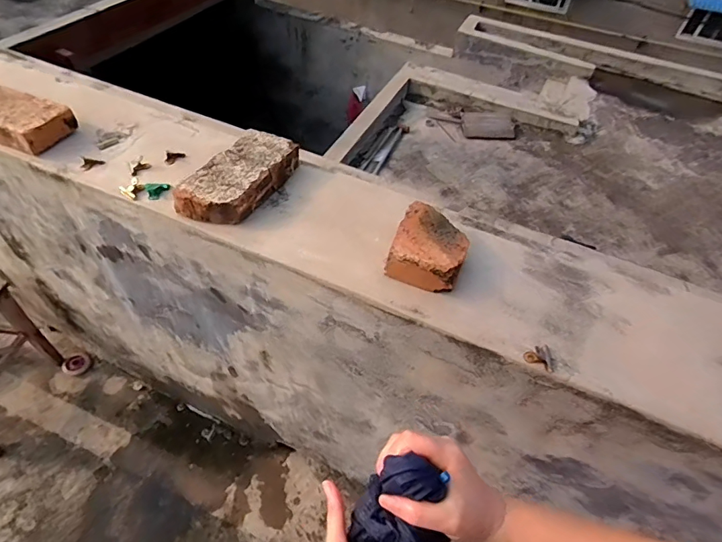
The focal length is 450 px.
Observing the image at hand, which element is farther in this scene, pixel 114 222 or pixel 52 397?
pixel 52 397

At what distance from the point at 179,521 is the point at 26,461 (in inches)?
20.86

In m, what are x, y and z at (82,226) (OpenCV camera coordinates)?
(-0.580, -0.094, 0.931)

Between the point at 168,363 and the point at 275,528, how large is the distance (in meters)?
0.574

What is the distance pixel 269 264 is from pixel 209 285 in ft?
0.665

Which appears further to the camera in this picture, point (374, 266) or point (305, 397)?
point (305, 397)

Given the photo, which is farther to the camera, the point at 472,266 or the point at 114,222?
the point at 114,222

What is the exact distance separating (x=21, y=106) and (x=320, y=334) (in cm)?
72.3

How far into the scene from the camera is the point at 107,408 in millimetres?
1504

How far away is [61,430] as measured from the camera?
1446 millimetres

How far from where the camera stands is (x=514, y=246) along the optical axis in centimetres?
78.0

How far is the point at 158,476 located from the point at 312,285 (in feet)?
3.407

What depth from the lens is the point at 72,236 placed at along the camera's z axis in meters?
0.985

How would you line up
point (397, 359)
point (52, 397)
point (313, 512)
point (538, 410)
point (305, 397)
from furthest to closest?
point (52, 397) > point (313, 512) > point (305, 397) > point (397, 359) > point (538, 410)

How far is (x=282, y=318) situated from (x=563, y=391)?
1.578 ft

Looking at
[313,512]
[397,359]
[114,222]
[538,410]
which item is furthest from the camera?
[313,512]

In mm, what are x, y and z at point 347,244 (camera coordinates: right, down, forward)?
(-23, -44, 764)

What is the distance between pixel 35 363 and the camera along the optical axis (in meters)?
1.558

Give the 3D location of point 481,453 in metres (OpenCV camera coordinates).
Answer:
(0.231, 0.351, 0.879)

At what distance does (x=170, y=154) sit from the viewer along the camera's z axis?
85.7 centimetres

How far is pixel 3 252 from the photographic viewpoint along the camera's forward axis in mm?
1251

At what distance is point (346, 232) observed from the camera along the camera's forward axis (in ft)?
2.565

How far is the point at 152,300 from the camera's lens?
3.442 ft
